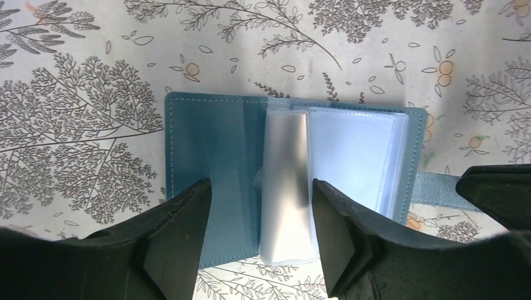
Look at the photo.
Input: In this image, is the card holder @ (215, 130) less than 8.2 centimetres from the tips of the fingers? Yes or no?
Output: yes
